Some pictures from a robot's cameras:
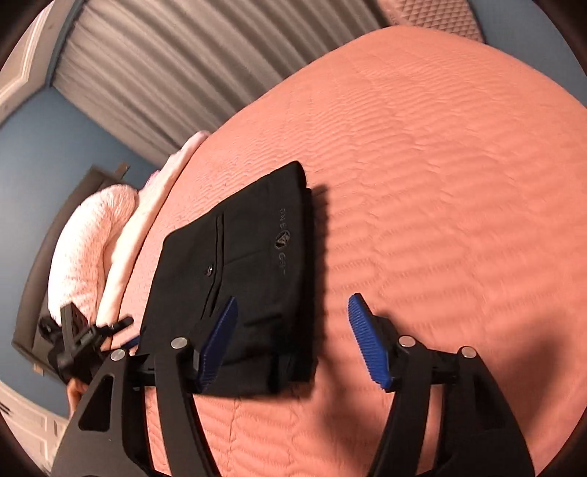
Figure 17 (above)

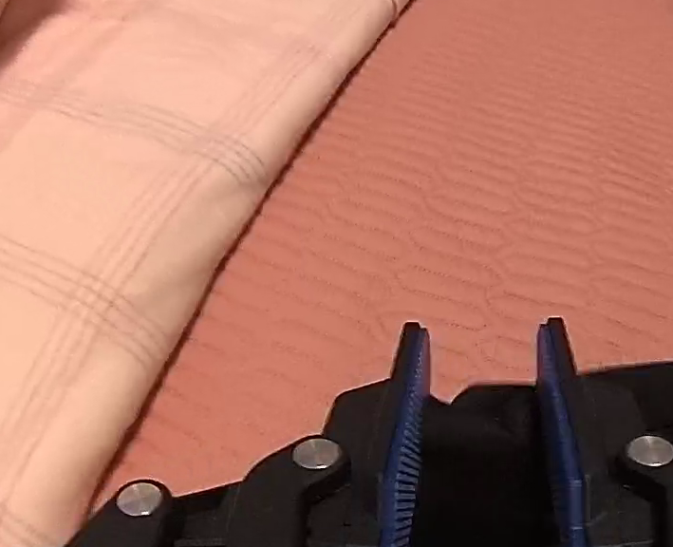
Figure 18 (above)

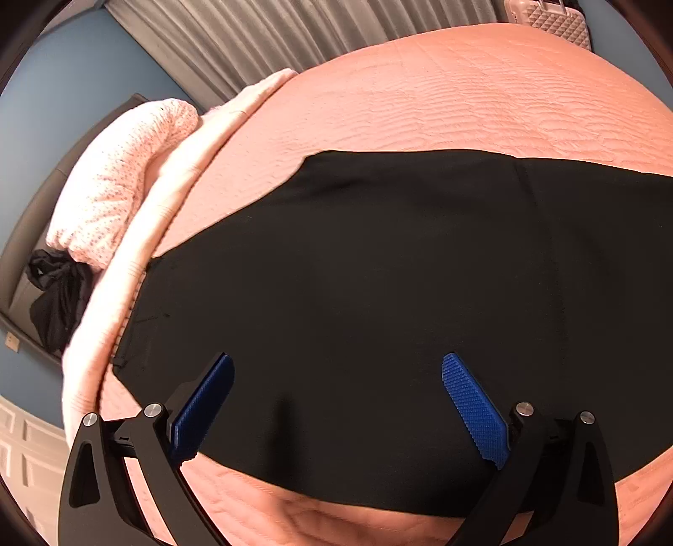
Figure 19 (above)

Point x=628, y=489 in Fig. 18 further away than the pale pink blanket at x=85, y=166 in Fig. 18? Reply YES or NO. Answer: NO
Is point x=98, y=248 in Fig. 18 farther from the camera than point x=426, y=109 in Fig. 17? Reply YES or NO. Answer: YES
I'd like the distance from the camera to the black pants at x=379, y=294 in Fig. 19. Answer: approximately 14.7cm
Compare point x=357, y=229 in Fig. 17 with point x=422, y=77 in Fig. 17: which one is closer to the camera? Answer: point x=357, y=229 in Fig. 17
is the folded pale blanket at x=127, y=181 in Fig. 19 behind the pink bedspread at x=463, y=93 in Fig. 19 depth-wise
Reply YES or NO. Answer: YES
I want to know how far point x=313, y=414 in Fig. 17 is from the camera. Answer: approximately 12.7cm
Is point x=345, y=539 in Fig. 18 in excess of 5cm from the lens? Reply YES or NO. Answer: YES
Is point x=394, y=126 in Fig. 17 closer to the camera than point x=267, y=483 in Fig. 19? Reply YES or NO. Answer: NO
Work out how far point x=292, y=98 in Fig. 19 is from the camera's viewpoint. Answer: approximately 56.7cm
